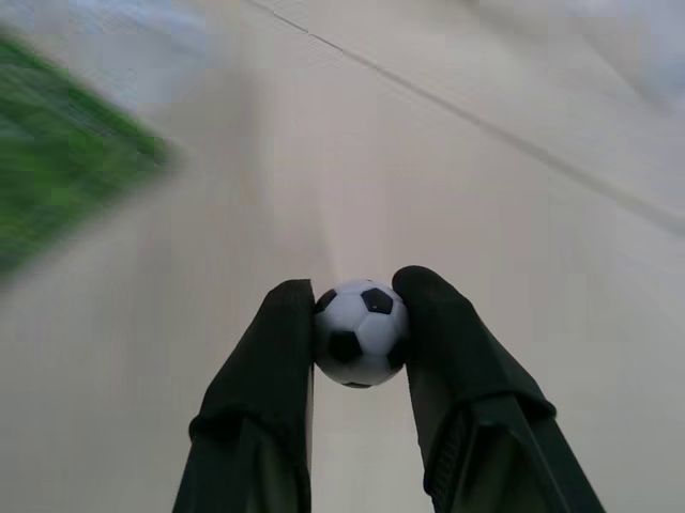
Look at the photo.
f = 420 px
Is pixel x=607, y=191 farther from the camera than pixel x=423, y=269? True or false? True
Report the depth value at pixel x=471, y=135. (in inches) 10.3
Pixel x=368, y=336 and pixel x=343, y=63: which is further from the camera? pixel x=343, y=63
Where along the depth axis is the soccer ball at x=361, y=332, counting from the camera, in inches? 3.1
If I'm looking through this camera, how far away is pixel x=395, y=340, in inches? 3.2
